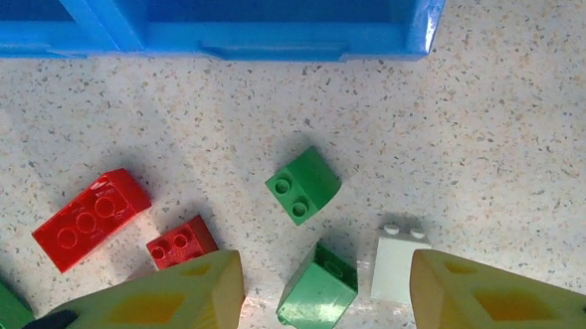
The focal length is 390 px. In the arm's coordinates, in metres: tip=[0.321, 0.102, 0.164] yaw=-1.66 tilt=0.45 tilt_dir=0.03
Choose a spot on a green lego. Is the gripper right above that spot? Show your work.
Green lego: at (305, 185)
Going straight down, the gripper lands at: (337, 179)
Gap right in the picture ~ -0.017 m
Gap up in the picture ~ 0.000 m
Picture right, in the arm's axes = (cos(yaw), sin(yaw)) = (cos(-1.66), sin(-1.66)) = (-0.089, -0.996)
Picture up, in the arm's axes = (-sin(yaw), cos(yaw)) = (0.996, -0.089)
Move = gap right * picture right + gap up * picture up = -0.017 * (-0.089, -0.996) + 0.000 * (0.996, -0.089) = (0.002, 0.017) m
New position = tip + move = (0.321, 0.102) + (0.002, 0.017) = (0.323, 0.119) m
Distance to move = sqrt(0.002**2 + 0.017**2) = 0.017 m
Lined up (within 0.02 m)? 0.017 < 0.02, so yes
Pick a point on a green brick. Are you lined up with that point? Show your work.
Green brick: at (16, 314)
Going straight down, the gripper lands at: (337, 179)
Gap right in the picture ~ -0.213 m
Gap up in the picture ~ -0.090 m
Picture right, in the arm's axes = (cos(yaw), sin(yaw)) = (cos(-1.66), sin(-1.66)) = (-0.089, -0.996)
Picture up, in the arm's axes = (-sin(yaw), cos(yaw)) = (0.996, -0.089)
Move = gap right * picture right + gap up * picture up = -0.213 * (-0.089, -0.996) + (-0.090) * (0.996, -0.089) = (-0.071, 0.220) m
New position = tip + move = (0.321, 0.102) + (-0.071, 0.220) = (0.250, 0.322) m
Distance to move = sqrt((-0.071)**2 + 0.220**2) = 0.231 m
Lined up (within 0.02 m)? 0.231 >= 0.02, so no
